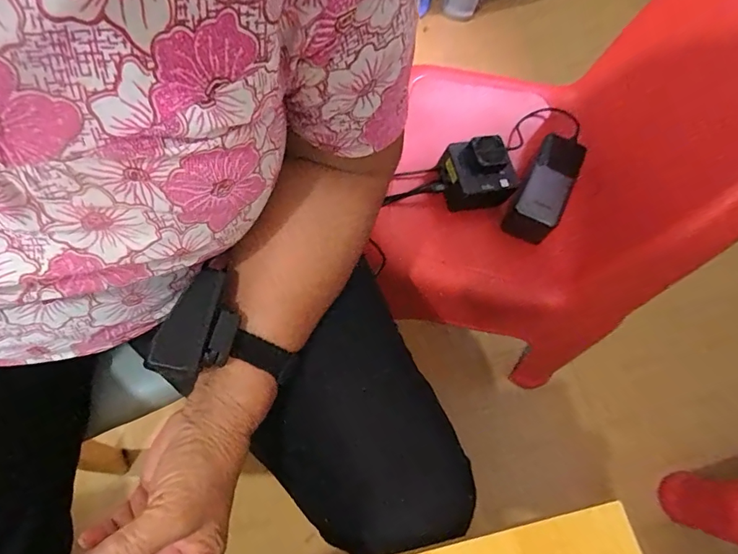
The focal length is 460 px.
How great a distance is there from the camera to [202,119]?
0.195m

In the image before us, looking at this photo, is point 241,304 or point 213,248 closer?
point 213,248

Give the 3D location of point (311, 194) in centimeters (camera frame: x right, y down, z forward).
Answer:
(-4.0, -5.4, 31.3)

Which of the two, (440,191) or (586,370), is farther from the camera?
(586,370)

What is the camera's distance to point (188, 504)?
0.235m

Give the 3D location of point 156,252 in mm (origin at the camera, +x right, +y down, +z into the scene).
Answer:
(-110, -12, 229)

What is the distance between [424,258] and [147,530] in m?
0.444

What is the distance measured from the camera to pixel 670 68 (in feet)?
2.676

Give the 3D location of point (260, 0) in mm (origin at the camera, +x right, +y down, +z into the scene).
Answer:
(-41, -102, 178)

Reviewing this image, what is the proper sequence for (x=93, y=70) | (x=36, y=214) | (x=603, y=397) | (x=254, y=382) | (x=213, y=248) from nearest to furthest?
(x=93, y=70)
(x=36, y=214)
(x=213, y=248)
(x=254, y=382)
(x=603, y=397)

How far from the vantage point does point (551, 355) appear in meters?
0.738

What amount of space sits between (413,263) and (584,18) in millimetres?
1146

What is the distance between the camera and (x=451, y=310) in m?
0.599

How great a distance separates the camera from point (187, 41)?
17.8 cm

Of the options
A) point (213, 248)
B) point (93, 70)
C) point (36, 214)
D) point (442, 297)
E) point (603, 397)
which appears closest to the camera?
point (93, 70)

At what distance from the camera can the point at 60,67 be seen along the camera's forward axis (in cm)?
16.6

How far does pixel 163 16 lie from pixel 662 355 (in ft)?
3.113

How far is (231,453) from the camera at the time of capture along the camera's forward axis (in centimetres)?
26.8

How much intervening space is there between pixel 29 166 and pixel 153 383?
0.953 feet

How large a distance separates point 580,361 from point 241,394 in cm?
76.4

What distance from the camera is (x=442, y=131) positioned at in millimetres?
731
